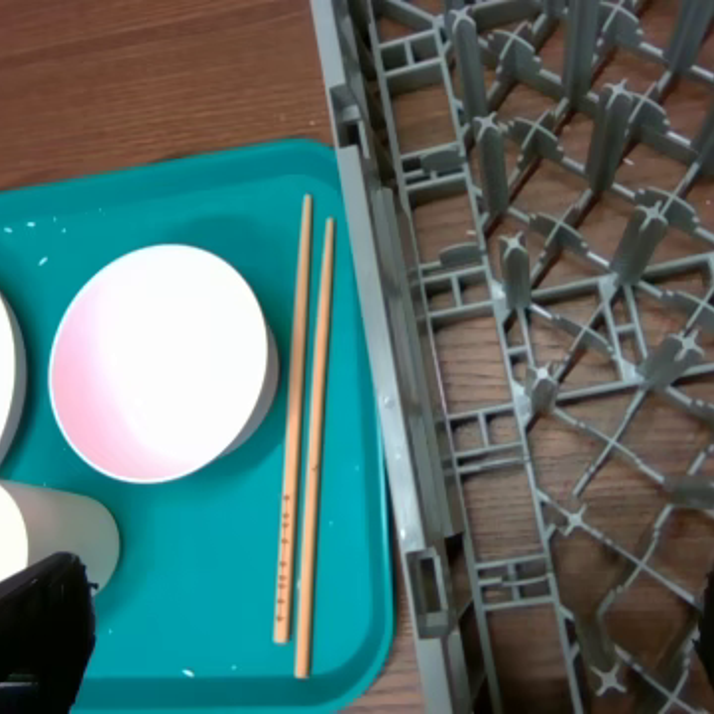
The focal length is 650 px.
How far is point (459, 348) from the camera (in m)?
0.338
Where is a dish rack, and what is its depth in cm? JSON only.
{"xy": [689, 195], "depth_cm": 32.9}
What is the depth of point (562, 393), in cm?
31.0
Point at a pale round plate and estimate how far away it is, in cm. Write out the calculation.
Position in the image: (165, 369)
Edge pixels: (56, 415), (260, 313)
Size in pixels = √((260 − 56)² + (415 − 313)²) = 228 px
True size ≈ 11.6 cm
Distance from the camera = focal length × true size ÷ size in pixels = 650 × 11.6 ÷ 228 = 33.1 cm
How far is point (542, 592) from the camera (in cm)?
30.2
